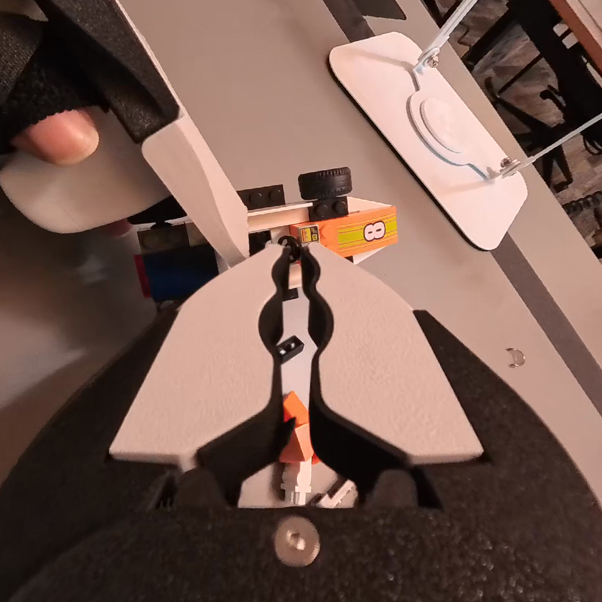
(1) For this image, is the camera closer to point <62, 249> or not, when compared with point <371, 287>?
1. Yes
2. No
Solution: 2. No
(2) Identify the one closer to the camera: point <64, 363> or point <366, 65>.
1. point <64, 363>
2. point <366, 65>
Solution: 1. point <64, 363>
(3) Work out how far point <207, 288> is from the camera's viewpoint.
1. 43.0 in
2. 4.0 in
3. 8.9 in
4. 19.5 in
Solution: 2. 4.0 in
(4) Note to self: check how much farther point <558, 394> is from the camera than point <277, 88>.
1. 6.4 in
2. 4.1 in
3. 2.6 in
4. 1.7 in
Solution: 4. 1.7 in
